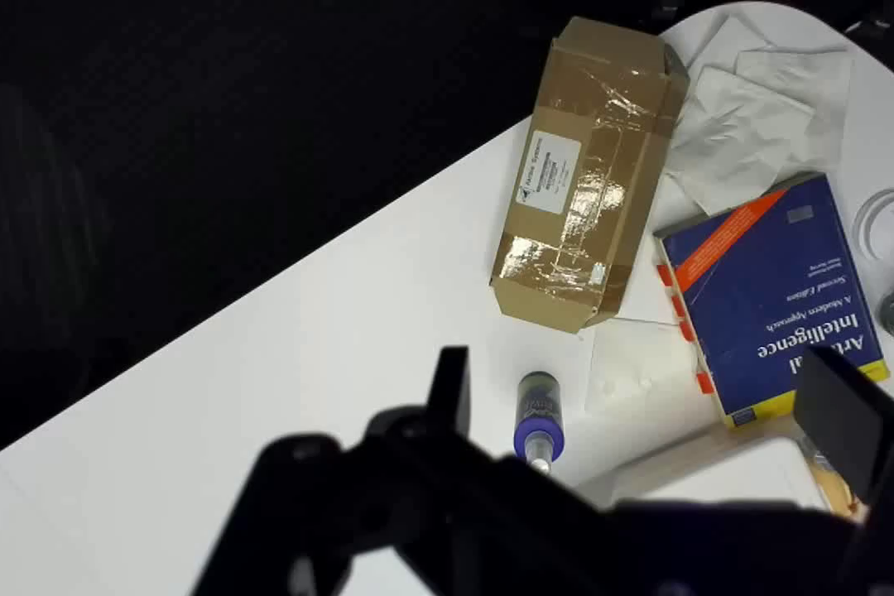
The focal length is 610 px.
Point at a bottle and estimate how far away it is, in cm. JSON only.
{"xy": [540, 433], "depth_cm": 59.1}
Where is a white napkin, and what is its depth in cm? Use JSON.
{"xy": [742, 122], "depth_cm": 64.6}
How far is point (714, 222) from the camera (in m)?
0.65
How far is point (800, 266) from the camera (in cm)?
65.3
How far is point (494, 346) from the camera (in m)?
0.73
